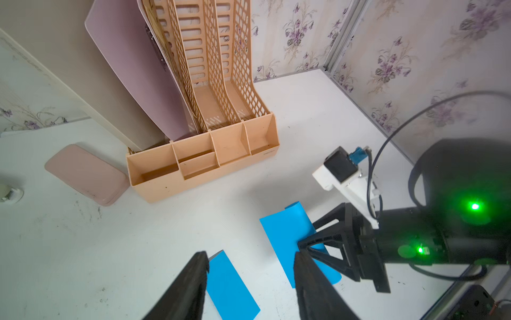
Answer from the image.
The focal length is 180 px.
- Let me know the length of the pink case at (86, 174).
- about 169 mm
